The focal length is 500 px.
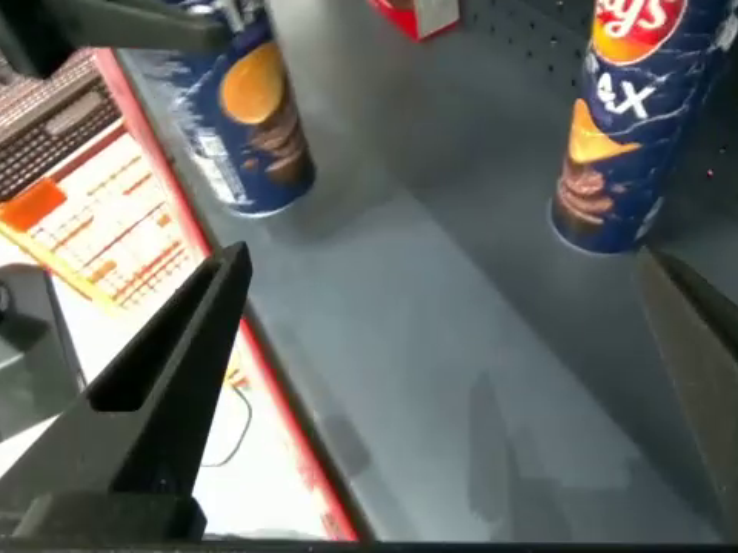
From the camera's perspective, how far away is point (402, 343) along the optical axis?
313mm

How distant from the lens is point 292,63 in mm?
477

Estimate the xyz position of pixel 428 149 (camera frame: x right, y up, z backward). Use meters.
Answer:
(0.047, 0.099, -0.391)

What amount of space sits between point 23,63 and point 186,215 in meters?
0.17

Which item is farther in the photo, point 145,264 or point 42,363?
point 145,264

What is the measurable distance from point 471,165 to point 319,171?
0.12 metres

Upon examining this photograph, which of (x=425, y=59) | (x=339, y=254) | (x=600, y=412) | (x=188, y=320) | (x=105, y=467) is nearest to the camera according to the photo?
(x=105, y=467)

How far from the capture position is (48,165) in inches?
25.68

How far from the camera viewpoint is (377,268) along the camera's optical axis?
34.4 centimetres

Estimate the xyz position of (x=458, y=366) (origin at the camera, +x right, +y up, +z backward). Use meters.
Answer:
(0.054, -0.054, -0.299)

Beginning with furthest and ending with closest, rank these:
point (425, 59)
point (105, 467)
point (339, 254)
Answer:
point (425, 59), point (339, 254), point (105, 467)

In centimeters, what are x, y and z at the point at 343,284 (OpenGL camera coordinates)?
(-1.6, -0.6, -34.2)

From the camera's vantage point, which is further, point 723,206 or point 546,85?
point 546,85

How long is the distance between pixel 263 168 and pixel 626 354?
0.24 meters

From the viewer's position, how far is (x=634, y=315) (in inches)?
11.50

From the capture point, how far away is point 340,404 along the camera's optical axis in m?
0.30

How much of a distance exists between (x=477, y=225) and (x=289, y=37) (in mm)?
293

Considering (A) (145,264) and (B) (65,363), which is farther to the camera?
(A) (145,264)

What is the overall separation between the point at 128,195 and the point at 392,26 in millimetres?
493

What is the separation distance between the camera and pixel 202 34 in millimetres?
218

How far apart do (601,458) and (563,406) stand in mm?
33

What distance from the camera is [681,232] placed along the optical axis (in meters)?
0.31

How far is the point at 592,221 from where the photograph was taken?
28.8 centimetres
